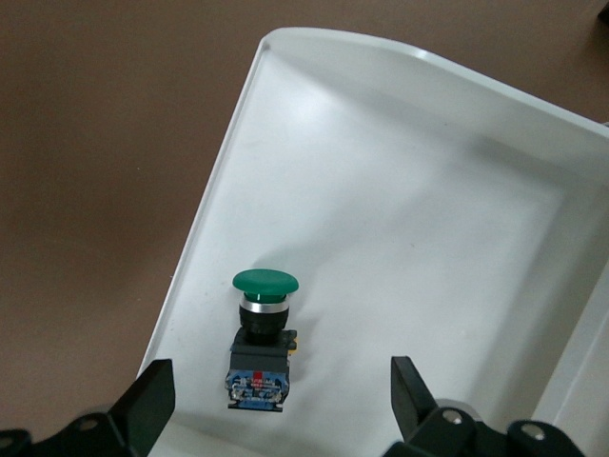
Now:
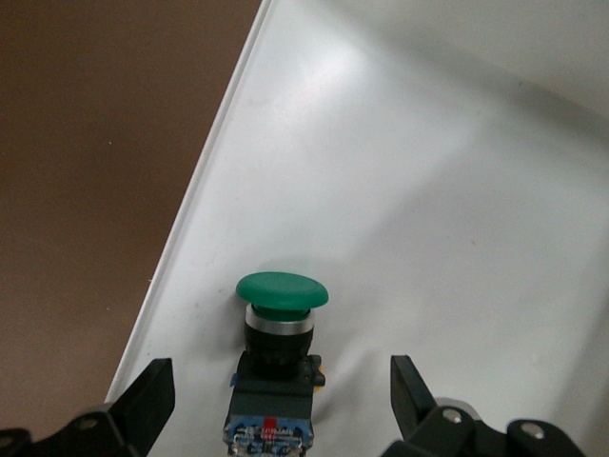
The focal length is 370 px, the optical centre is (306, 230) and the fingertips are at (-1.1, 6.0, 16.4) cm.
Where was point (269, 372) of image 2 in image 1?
[256, 339]
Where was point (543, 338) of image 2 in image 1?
[470, 318]
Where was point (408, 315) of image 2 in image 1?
[361, 299]
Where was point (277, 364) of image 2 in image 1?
[262, 334]
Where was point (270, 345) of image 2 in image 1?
[257, 320]
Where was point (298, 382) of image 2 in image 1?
[277, 347]
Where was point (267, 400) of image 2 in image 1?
[255, 359]
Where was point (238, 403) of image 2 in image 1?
[235, 361]
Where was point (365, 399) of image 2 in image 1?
[329, 361]
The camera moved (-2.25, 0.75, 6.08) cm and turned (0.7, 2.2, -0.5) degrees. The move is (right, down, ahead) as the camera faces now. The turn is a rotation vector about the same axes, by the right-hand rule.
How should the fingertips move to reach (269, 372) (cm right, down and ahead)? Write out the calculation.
In image 1: (256, 339)
Lens distortion: small
With the camera's turn undone = (256, 339) rotated by (-0.7, -2.2, 0.5) degrees = (240, 344)
Disparity in x = 240 - 269 = -29 px
Pixels from centre = 240 - 306 = -66 px
Depth = (focal length · move right - pixels from centre · move ahead) / disparity = (370 · (-2.25) - (-66) · 6.08) / (-29) = (-832.5 - (-401.28)) / (-29) = -431.22 / (-29) = 14.9 cm
Right of the camera = (x - centre x) · depth / focal length = (269 - 306) · 14.9 / 370 = -1.5 cm
Down from the camera = (y - centre y) · depth / focal length = (372 - 230) · 14.9 / 370 = 5.7 cm
From the fingertips = (right, down, depth) - fingertips = (-1.5, 5.7, 14.9) - (-1.1, 6.0, 16.4) = (-0.4, -0.3, -1.5) cm
Between the fingers? yes
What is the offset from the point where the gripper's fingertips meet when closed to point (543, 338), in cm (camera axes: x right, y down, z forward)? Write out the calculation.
In image 1: (470, 318)
Lens distortion: small
With the camera's turn undone = (470, 318) rotated by (-0.7, -2.2, 0.5) degrees = (453, 323)
Disparity in x = 453 - 543 = -90 px
Pixels from centre = 453 - 306 = 147 px
Depth = (focal length · move right - pixels from centre · move ahead) / disparity = (370 · (-2.25) - 147 · 6.08) / (-90) = (-832.5 - 893.76) / (-90) = -1726.26 / (-90) = 19.2 cm
Right of the camera ≈ 12.5 cm
Down from the camera ≈ 5.7 cm
From the fingertips = (right, down, depth) - fingertips = (12.5, 5.7, 19.2) - (-1.1, 6.0, 16.4) = (13.6, -0.3, 2.8) cm
Between the fingers? no
